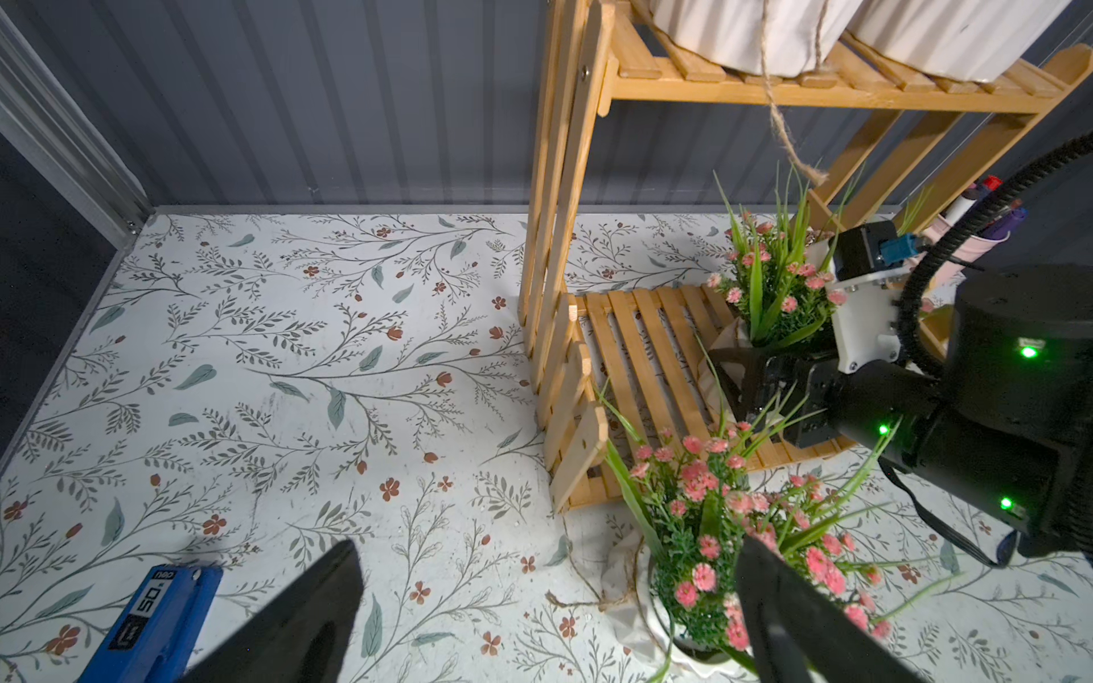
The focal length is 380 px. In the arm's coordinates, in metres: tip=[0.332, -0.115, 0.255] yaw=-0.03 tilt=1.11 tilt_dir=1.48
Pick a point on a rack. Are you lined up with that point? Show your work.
Rack: at (601, 67)
Spot straight below the gripper: (504, 613)
Gap right in the image ≈ 0.017 m
Gap up in the image ≈ 0.165 m
Image right, in the arm's axes = (cos(yaw), sin(yaw)) = (cos(-0.03), sin(-0.03)) = (1.000, -0.030)
Image up, in the arm's axes = (-sin(yaw), cos(yaw)) = (0.030, 1.000)
Move = gap right × image right + gap up × image up = 0.017 × (1.000, -0.030) + 0.165 × (0.030, 1.000) = (0.022, 0.164) m
New position = tip + move = (0.332, -0.115) + (0.022, 0.164) = (0.354, 0.049) m
Length of the move = √(0.022² + 0.164²) = 0.165 m
Lined up (within 0.02 m)? 0.165 ≥ 0.02, so no
